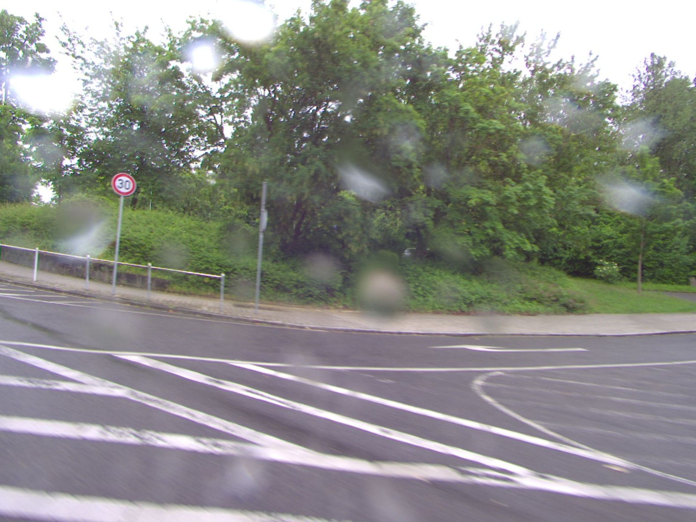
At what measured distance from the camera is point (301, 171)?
13238 mm

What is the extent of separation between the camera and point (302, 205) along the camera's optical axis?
14819 millimetres

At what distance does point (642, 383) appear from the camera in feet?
27.0

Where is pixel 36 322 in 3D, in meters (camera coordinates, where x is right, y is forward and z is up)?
(-5.61, 7.59, -1.07)

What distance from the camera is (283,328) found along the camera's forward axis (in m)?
10.5

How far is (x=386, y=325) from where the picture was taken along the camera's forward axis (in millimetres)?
12712

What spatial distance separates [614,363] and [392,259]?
9.70 metres

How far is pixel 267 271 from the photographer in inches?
607

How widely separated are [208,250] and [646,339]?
15.6 m

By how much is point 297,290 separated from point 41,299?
26.3 feet

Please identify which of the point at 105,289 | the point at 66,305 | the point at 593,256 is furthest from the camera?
the point at 593,256

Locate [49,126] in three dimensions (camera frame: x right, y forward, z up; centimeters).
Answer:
(-1303, 1864, 563)

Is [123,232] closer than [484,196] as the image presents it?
Yes

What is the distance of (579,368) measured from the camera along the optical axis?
29.6ft

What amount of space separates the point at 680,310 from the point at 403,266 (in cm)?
1675

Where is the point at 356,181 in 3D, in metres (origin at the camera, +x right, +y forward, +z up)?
(0.34, 16.95, 3.00)

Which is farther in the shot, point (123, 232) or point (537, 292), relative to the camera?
point (537, 292)

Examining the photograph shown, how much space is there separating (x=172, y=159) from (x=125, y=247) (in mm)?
7562

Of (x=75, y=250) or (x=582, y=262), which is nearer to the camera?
(x=75, y=250)

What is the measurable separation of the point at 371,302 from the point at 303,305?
2998 mm

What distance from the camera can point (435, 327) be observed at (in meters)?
13.2

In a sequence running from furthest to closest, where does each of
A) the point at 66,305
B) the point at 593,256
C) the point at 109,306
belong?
the point at 593,256 > the point at 109,306 > the point at 66,305

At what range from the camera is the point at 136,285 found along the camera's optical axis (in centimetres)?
1459
